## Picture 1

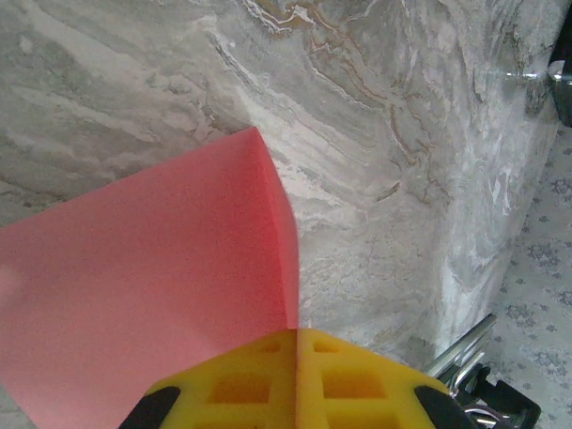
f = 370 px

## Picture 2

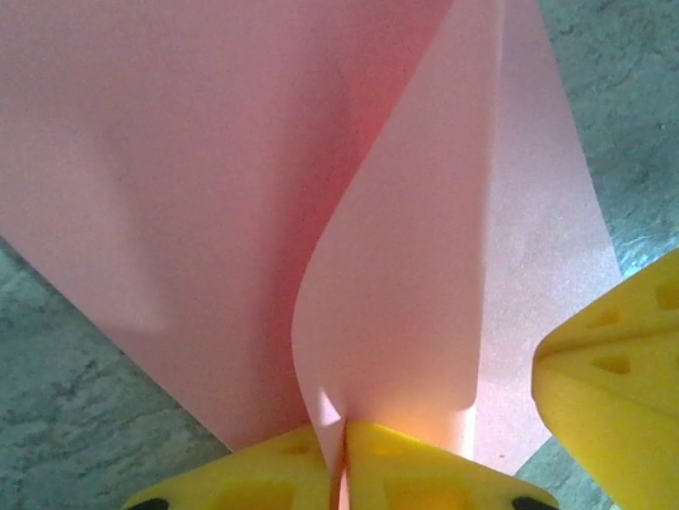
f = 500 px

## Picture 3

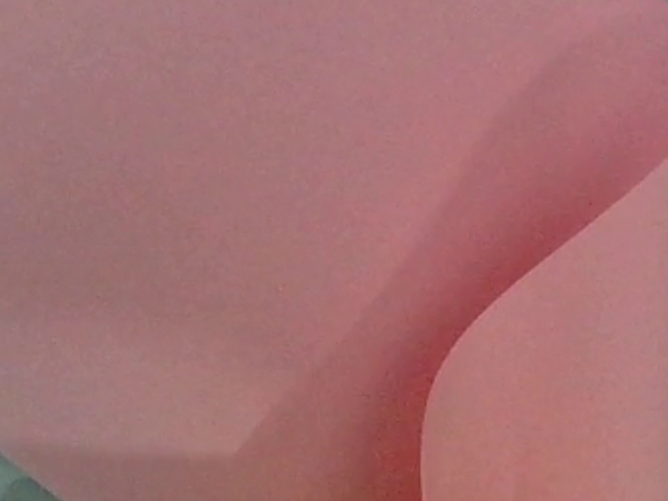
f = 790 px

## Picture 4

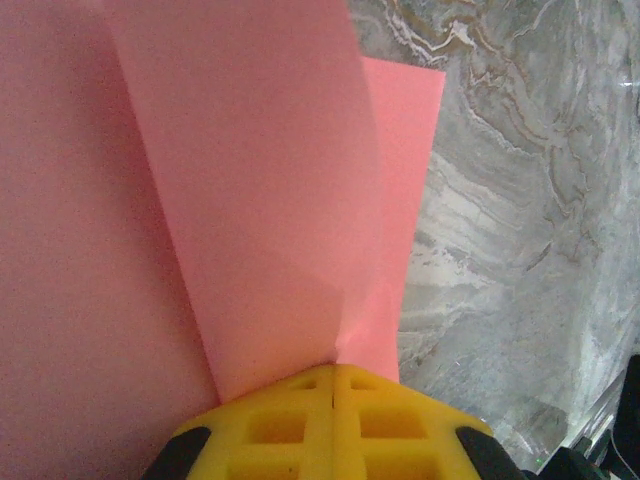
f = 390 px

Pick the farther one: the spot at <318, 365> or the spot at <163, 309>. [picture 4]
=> The spot at <318, 365>
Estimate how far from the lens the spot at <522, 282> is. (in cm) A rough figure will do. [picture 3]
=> 10 cm
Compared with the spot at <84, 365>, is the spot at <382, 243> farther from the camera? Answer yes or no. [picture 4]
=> Yes
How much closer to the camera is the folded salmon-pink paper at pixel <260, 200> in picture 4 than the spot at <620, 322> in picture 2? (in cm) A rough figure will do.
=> 3 cm
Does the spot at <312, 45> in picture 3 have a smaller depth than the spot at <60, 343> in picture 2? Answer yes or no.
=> No
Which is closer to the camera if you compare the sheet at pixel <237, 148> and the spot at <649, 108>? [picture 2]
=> The sheet at pixel <237, 148>
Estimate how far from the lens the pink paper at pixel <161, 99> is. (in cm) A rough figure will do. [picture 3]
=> 9 cm
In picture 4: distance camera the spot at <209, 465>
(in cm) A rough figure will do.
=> 5 cm
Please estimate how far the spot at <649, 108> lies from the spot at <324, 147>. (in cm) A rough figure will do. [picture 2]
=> 8 cm
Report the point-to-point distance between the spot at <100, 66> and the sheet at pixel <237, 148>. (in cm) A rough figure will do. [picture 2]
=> 2 cm
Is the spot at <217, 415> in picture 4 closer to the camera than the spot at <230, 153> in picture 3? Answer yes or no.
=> Yes
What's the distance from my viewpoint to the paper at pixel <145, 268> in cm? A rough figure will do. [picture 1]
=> 11 cm
